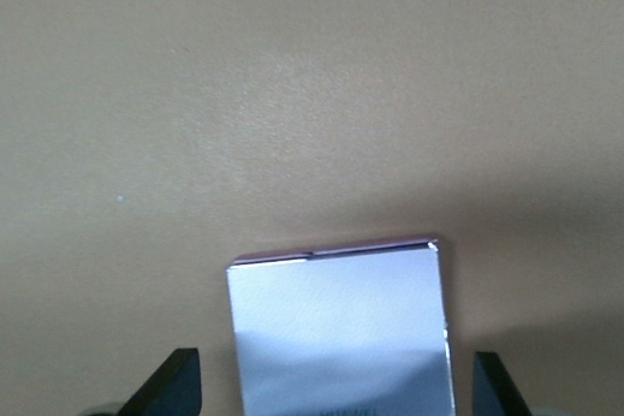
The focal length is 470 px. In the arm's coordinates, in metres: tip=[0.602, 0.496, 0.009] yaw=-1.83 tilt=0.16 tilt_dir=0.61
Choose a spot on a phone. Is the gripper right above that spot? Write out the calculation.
Phone: at (340, 325)
Going straight down, the gripper lands at: (341, 363)
Error right in the picture ≈ 0.001 m
Error up in the picture ≈ 0.015 m
Picture right, in the arm's axes = (cos(yaw), sin(yaw)) = (cos(-1.83), sin(-1.83)) = (-0.256, -0.967)
Picture up, in the arm's axes = (-sin(yaw), cos(yaw)) = (0.967, -0.256)
Move = error right × picture right + error up × picture up = 0.001 × (-0.256, -0.967) + 0.015 × (0.967, -0.256) = (0.014, -0.005) m
Goal = tip + move = (0.602, 0.496) + (0.014, -0.005) = (0.616, 0.491) m
Distance to move = √(0.014² + (-0.005)²) = 0.015 m
Lined up (within 0.02 m)? 0.015 < 0.02, so yes
